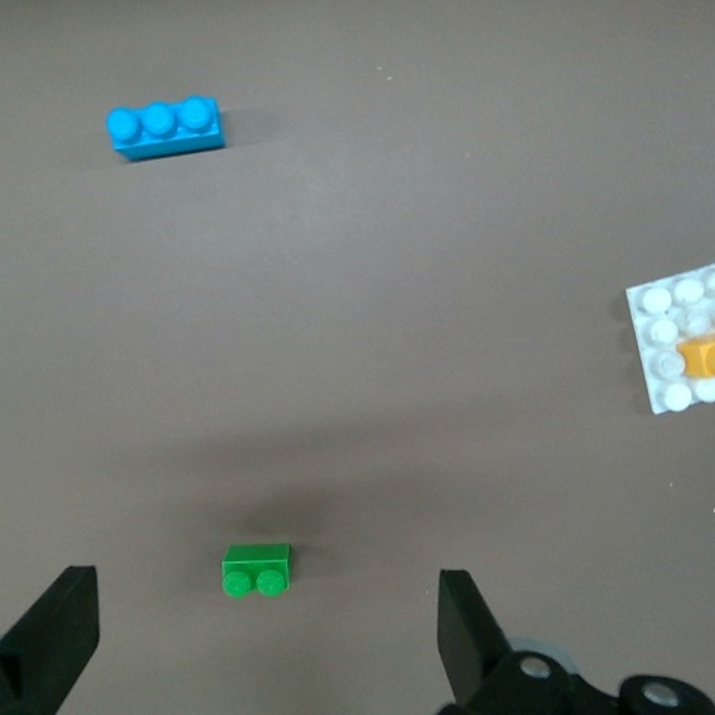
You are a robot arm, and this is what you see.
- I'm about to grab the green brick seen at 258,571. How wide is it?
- around 6.5 centimeters
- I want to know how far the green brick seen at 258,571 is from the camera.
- around 54.5 centimeters
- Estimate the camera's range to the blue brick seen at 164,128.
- around 49.5 centimeters
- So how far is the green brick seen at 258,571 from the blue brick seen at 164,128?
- around 40.9 centimeters
